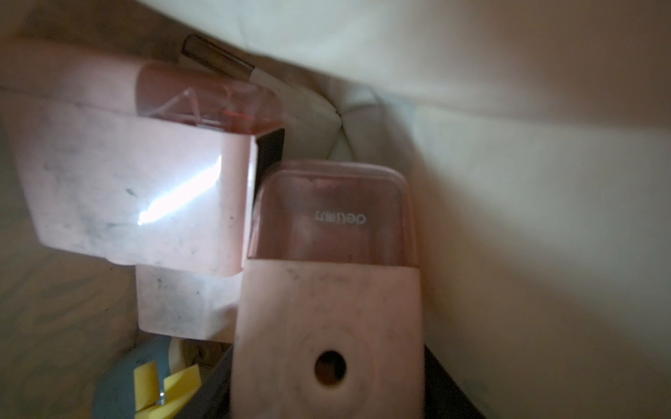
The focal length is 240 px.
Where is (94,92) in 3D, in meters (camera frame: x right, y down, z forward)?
(-0.069, -0.031, 0.069)

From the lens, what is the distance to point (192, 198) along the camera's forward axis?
0.253 feet

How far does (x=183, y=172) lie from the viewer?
2.95 inches

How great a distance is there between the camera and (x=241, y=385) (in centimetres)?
7.0

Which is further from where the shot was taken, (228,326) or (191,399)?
(228,326)

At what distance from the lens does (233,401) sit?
0.07 meters

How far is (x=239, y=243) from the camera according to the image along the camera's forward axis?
0.08 m

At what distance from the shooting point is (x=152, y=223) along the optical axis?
78 mm

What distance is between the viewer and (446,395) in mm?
71

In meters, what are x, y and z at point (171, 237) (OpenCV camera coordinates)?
(-0.054, 0.011, 0.080)

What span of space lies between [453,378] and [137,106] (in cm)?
12.3

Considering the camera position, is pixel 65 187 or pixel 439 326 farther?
pixel 439 326

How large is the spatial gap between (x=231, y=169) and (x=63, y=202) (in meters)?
0.06

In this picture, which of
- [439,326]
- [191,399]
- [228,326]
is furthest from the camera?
[228,326]

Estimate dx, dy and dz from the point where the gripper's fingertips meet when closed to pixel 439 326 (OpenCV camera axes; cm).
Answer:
(4.6, -0.3, 0.4)

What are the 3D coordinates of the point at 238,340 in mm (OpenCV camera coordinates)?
(-28, 40, 74)

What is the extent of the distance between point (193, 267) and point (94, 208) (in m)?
0.04

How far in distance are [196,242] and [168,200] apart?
0.02 m

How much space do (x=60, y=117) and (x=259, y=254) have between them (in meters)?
0.07

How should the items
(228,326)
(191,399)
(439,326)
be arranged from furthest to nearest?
(228,326)
(439,326)
(191,399)

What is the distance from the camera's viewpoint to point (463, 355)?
9.2 cm

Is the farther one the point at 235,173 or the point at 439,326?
the point at 439,326

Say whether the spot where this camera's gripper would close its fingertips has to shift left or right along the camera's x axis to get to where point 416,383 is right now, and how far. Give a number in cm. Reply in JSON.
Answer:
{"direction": "right", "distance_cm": 2.6}

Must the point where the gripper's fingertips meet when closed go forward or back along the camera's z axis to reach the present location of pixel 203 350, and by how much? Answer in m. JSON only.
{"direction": "forward", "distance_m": 0.069}

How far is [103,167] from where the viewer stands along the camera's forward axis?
74 millimetres

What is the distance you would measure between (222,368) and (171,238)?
0.04 meters

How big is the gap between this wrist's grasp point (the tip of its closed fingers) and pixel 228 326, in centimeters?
6.8
